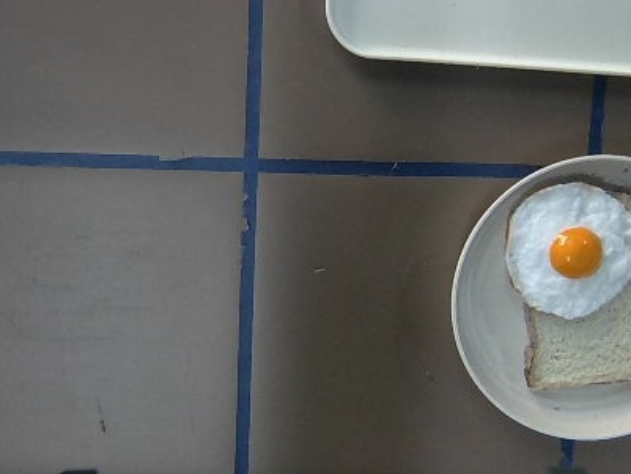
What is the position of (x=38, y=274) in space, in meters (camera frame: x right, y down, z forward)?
(-0.198, 0.027, 0.509)

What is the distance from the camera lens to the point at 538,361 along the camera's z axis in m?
0.531

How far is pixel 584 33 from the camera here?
0.515 m

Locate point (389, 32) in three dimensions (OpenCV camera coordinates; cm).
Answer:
(5.0, -14.0, 50.3)

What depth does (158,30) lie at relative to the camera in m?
0.492

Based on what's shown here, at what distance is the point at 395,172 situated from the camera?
1.706 ft

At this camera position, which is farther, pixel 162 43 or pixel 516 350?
pixel 516 350

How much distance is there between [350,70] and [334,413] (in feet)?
0.813

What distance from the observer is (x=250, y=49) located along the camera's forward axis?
0.499m

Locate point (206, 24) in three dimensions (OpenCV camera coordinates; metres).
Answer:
(-0.074, -0.146, 0.494)

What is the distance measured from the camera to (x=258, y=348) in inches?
20.87

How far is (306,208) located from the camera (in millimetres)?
518

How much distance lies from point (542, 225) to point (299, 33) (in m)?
0.210

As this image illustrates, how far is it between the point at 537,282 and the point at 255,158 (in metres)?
0.211

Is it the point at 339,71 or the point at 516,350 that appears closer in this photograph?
the point at 339,71

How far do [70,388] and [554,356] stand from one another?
1.141ft

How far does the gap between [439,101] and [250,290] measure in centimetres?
18.8

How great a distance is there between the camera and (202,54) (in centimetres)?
49.7

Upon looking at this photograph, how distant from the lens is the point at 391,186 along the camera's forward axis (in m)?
0.521

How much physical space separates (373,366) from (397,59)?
0.718 feet
